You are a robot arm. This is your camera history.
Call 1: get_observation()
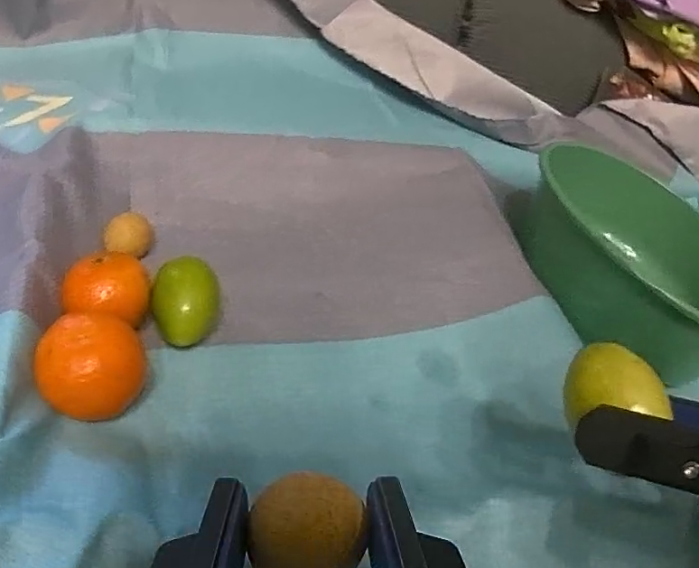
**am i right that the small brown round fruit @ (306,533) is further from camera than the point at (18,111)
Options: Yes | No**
No

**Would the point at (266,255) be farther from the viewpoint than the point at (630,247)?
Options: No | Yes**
No

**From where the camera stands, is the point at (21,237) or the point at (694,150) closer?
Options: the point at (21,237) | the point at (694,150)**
the point at (21,237)

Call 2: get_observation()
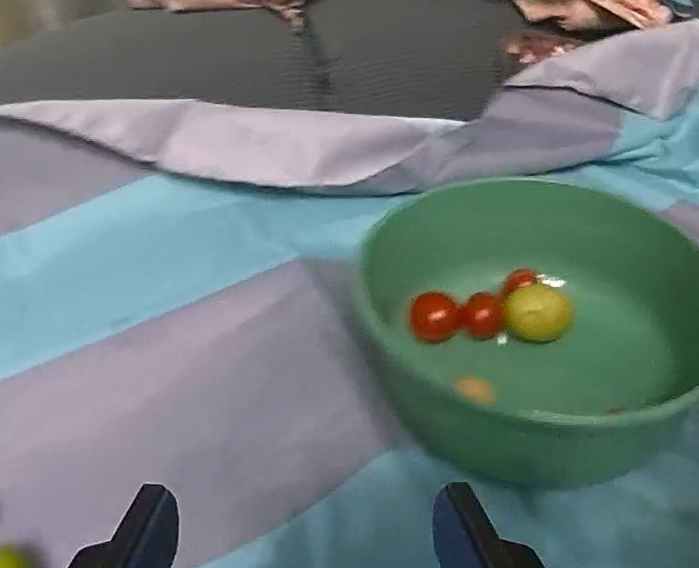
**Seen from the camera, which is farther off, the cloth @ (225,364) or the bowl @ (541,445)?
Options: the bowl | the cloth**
the cloth

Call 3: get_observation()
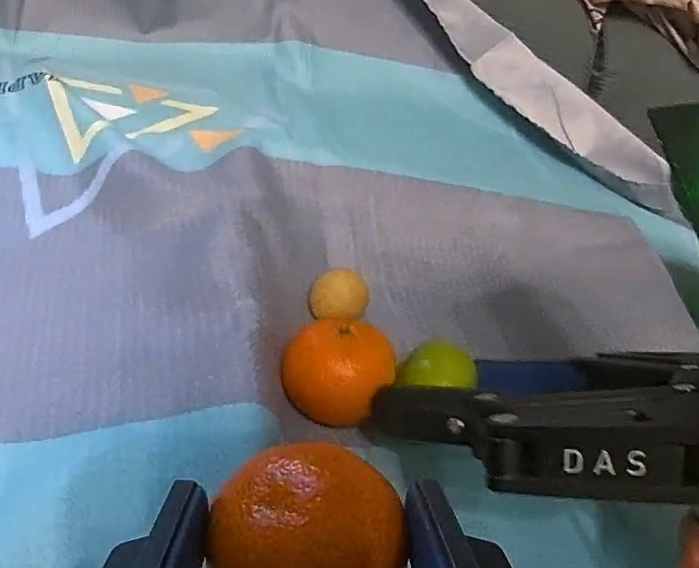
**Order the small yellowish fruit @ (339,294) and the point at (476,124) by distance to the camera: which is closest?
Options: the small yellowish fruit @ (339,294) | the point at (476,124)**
the small yellowish fruit @ (339,294)

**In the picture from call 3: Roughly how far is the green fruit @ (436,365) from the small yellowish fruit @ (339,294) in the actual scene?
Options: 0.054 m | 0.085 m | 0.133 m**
0.054 m

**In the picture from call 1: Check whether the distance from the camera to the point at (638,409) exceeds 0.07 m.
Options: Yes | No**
Yes

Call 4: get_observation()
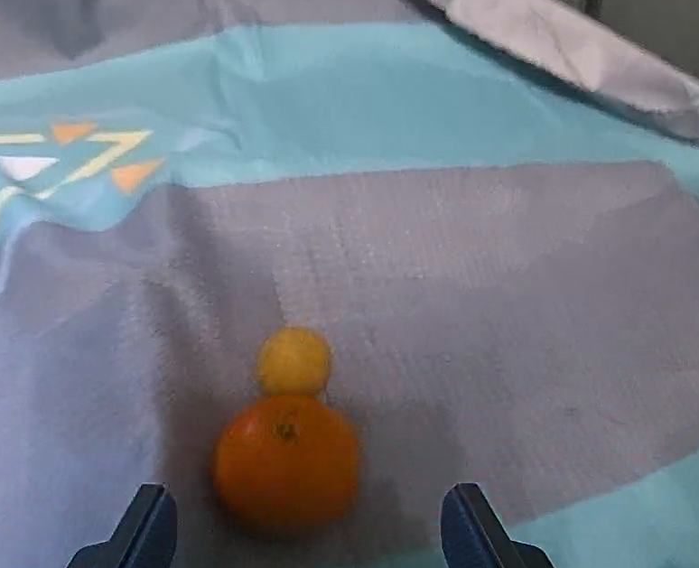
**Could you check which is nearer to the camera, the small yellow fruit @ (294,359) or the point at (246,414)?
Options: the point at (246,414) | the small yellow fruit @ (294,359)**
the point at (246,414)

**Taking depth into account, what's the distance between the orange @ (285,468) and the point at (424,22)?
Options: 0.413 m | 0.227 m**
0.413 m

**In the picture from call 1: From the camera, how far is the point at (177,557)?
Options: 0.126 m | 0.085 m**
0.085 m

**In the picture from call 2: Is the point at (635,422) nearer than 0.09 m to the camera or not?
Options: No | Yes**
No

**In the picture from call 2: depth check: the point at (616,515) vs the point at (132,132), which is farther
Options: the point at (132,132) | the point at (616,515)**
the point at (132,132)

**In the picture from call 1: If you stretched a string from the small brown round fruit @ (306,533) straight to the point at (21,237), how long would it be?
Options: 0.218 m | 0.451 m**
0.218 m

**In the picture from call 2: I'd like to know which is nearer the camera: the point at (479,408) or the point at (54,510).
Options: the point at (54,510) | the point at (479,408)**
the point at (479,408)

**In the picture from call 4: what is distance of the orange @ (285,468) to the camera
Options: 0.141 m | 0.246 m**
0.141 m

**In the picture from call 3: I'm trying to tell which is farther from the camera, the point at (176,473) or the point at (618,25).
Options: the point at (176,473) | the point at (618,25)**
the point at (618,25)

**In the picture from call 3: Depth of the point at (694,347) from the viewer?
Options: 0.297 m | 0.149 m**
0.297 m

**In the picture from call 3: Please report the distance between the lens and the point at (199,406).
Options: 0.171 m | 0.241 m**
0.171 m

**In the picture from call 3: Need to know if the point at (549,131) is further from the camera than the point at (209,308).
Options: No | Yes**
Yes

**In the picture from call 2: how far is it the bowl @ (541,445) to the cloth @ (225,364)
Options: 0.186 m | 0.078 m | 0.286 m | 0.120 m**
0.186 m

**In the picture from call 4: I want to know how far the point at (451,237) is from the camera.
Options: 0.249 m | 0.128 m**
0.249 m

